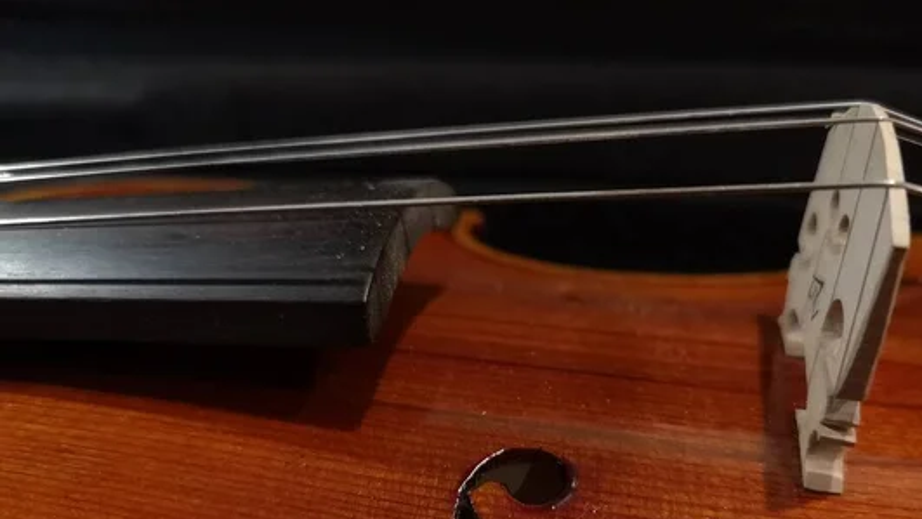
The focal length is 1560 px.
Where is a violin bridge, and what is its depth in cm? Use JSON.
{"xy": [844, 285], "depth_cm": 14.8}
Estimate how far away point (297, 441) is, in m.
0.154
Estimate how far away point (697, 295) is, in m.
0.182
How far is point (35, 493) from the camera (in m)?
0.149
